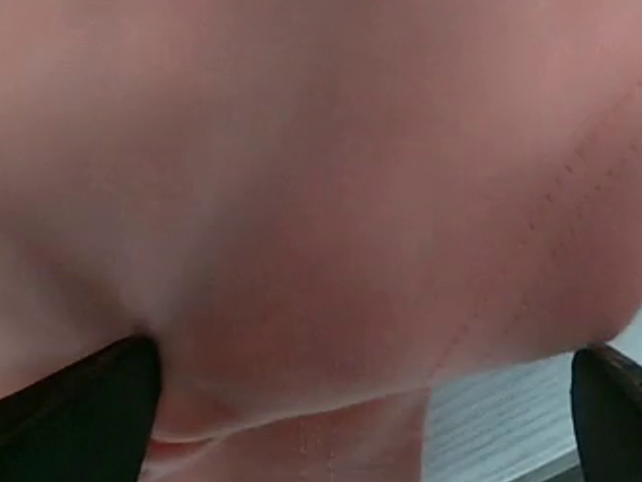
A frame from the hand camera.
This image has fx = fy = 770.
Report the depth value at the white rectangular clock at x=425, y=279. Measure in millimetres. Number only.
white rectangular clock not visible
What depth would a depth sensor at the camera report for the stitched hem at x=597, y=187 in millimetres? Number only.
141
